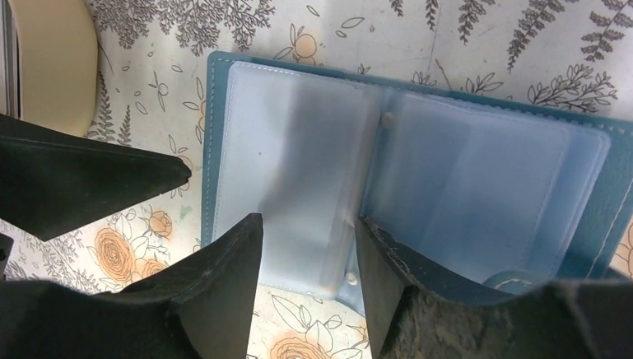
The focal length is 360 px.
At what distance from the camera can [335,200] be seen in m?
0.148

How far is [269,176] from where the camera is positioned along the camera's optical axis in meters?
0.152

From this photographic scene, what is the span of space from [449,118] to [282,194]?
0.073m

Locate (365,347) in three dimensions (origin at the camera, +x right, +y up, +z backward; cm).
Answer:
(2.4, -8.1, -17.1)

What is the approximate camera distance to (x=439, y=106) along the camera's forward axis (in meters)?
0.126

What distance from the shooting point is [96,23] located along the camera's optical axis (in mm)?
197

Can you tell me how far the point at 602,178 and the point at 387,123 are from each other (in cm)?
7.2

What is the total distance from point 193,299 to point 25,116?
16.9cm

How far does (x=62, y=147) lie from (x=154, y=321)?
111 millimetres

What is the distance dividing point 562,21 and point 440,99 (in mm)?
43

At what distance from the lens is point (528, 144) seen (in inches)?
4.65

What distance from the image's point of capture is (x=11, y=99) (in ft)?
0.718

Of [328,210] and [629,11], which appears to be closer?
[629,11]

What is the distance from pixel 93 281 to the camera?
10.04 inches

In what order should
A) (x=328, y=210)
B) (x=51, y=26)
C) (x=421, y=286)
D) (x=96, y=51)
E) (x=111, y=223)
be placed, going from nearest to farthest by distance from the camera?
1. (x=421, y=286)
2. (x=328, y=210)
3. (x=51, y=26)
4. (x=96, y=51)
5. (x=111, y=223)

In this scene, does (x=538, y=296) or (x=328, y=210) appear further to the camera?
(x=328, y=210)

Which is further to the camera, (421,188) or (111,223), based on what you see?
(111,223)

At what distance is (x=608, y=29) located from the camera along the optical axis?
0.109 metres

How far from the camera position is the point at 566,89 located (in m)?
0.117

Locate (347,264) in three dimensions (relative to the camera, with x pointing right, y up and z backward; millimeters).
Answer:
(14, -38, -161)

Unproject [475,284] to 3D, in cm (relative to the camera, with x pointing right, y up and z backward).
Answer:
(3.4, -2.3, -7.7)

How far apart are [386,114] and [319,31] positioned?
4.6 cm

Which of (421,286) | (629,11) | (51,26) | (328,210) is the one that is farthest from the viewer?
(51,26)
